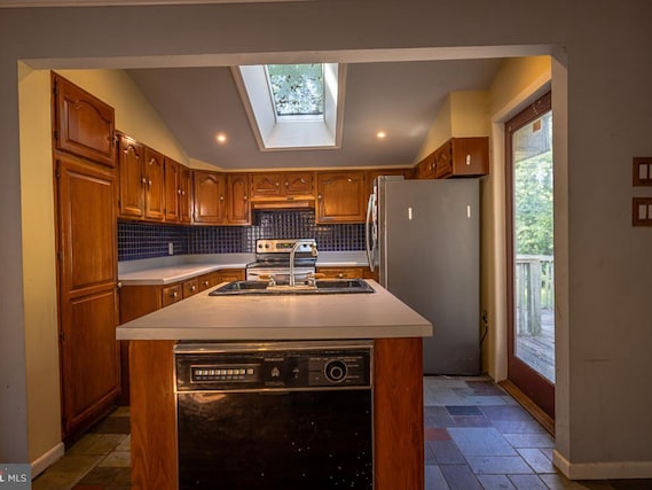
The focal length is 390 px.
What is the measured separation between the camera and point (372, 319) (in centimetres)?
136

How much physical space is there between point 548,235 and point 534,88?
951 mm

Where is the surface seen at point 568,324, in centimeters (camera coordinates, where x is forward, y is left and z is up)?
(189, -116, -38)

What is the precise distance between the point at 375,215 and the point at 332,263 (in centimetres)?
109

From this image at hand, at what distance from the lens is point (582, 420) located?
1881 millimetres

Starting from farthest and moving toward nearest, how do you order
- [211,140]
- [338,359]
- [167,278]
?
[211,140] > [167,278] > [338,359]

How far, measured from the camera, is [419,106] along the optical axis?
11.6 ft

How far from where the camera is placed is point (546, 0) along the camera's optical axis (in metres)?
1.84

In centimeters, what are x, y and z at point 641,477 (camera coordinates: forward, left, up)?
(187, -148, -110)

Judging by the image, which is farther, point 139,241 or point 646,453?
point 139,241

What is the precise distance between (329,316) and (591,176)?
1.46 m

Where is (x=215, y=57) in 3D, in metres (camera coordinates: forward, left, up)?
(1.89, 0.53, 0.91)

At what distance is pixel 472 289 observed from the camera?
3.33m

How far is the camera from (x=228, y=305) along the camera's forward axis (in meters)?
1.63

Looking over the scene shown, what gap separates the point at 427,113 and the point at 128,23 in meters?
2.61

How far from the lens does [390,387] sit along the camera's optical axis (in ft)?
4.38

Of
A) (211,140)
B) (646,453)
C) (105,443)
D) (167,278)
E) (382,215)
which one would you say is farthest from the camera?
(211,140)

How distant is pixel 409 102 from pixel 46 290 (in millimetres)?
3042

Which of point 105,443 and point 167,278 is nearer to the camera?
point 105,443

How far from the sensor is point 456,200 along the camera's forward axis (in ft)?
11.0

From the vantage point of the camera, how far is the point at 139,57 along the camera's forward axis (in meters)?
1.86

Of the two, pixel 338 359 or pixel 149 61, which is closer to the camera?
pixel 338 359

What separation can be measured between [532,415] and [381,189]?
2.01 metres
